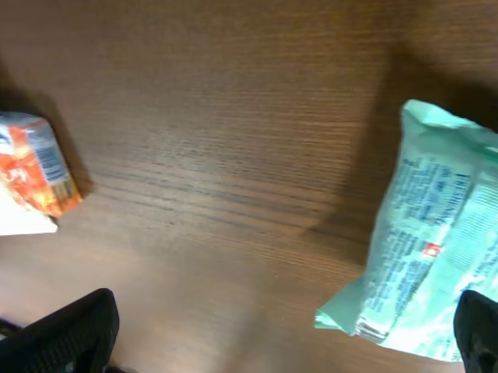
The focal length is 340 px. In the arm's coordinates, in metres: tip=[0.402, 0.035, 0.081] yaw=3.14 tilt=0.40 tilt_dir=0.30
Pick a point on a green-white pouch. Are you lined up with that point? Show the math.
Green-white pouch: at (489, 218)
Going straight down, the gripper lands at: (352, 169)
Error right in the image ≈ 0.054 m
Error up in the image ≈ 0.011 m, after correcting for the viewing angle (in raw pixels, the point is below the landing spot)
Image right, in the arm's axes = (cos(yaw), sin(yaw)) = (cos(3.14), sin(3.14)) = (-1.000, 0.002)
Image up, in the arm's axes = (-sin(yaw), cos(yaw)) = (-0.002, -1.000)
Move = error right * image right + error up * image up = 0.054 * (-1.000, 0.002) + 0.011 * (-0.002, -1.000) = (-0.054, -0.011) m
Goal = tip + move = (0.402, 0.035) + (-0.054, -0.011) = (0.348, 0.024) m
Distance to move = sqrt((-0.054)^2 + (-0.011)^2) = 0.055 m
Lined up (within 0.02 m)? 0.055 >= 0.02, so no
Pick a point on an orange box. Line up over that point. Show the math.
Orange box: at (17, 136)
Going straight down, the gripper lands at: (352, 169)
Error right in the image ≈ -0.228 m
Error up in the image ≈ -0.011 m, after correcting for the viewing angle (in raw pixels, the point is above the landing spot)
Image right, in the arm's axes = (cos(yaw), sin(yaw)) = (cos(3.14), sin(3.14)) = (-1.000, 0.002)
Image up, in the arm's axes = (-sin(yaw), cos(yaw)) = (-0.002, -1.000)
Move = error right * image right + error up * image up = -0.228 * (-1.000, 0.002) + (-0.011) * (-0.002, -1.000) = (0.228, 0.011) m
Goal = tip + move = (0.402, 0.035) + (0.228, 0.011) = (0.630, 0.046) m
Distance to move = sqrt(0.228^2 + 0.011^2) = 0.228 m
Lined up already (within 0.02 m)? 0.228 >= 0.02, so no
